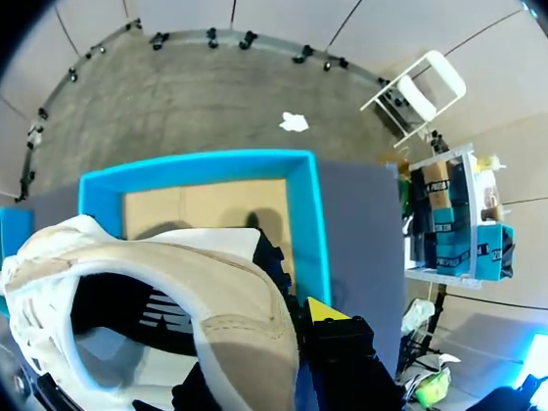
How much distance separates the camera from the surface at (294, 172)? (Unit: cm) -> Maybe 36.3 centimeters.
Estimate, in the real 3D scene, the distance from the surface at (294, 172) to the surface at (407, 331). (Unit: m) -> Close to 1.776 meters.
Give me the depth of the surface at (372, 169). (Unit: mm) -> Maybe 484 millimeters.
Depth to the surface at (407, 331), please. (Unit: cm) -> About 122.8 centimeters from the camera.
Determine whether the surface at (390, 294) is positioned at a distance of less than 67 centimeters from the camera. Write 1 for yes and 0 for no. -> 1
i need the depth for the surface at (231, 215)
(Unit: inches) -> Roughly 15.4 inches.
